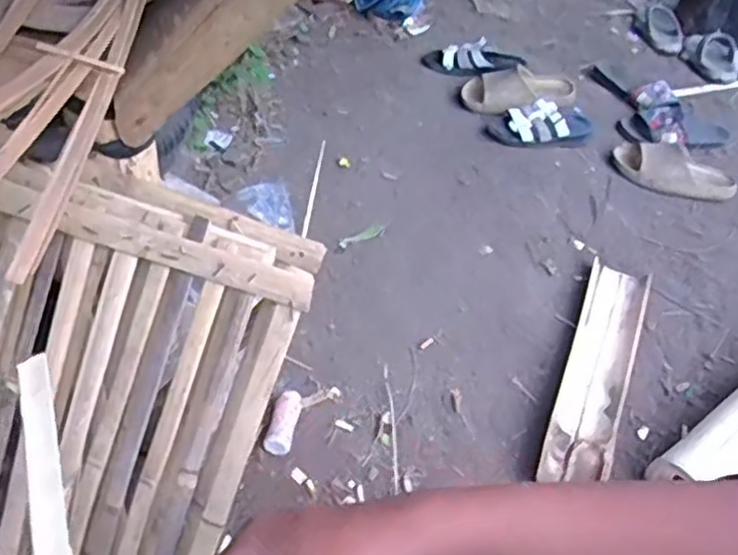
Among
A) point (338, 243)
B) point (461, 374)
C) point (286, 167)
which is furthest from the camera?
point (286, 167)

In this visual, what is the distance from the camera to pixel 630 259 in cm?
135.0

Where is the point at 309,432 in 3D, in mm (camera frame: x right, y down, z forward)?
(-83, 218, 1013)

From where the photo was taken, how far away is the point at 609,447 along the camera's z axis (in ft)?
3.339

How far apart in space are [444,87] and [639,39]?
70.6 cm

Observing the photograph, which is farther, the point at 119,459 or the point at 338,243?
the point at 338,243

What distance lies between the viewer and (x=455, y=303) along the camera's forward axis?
121.3 cm

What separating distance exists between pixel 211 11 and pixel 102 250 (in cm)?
25.8

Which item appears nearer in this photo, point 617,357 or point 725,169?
point 617,357

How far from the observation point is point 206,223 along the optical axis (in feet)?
2.213

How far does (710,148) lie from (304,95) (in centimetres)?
91.7

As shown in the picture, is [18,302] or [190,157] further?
[190,157]

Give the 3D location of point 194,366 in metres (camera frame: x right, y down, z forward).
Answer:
(-0.166, 0.085, 0.688)

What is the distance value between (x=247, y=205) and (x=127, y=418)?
0.513 m

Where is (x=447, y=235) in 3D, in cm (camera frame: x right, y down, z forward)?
(14.5, -7.9, 132.2)

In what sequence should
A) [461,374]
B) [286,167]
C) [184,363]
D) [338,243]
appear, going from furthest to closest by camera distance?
[286,167] → [338,243] → [461,374] → [184,363]

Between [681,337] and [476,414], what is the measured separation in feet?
1.387

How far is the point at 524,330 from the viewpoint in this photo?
46.65 inches

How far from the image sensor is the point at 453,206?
1.371 metres

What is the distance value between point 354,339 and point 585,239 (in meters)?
0.512

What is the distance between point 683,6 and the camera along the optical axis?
206.0 centimetres

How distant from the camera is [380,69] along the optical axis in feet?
5.355

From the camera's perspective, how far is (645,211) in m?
1.426
